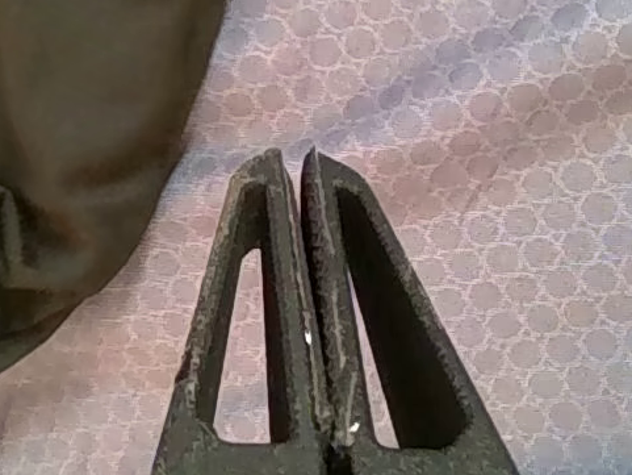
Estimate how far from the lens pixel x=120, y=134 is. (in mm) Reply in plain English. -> Pixel x=120, y=134 has a depth from the camera of 189 mm.
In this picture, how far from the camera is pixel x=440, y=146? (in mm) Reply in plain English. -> The depth of pixel x=440, y=146 is 190 mm.
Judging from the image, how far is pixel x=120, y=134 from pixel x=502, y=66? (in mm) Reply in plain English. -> Measured point to point, pixel x=120, y=134 and pixel x=502, y=66 are 85 mm apart.
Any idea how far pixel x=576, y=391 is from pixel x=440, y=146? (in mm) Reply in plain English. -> The 3D distance between pixel x=576, y=391 and pixel x=440, y=146 comes to 64 mm.
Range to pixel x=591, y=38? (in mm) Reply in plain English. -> The depth at pixel x=591, y=38 is 180 mm.
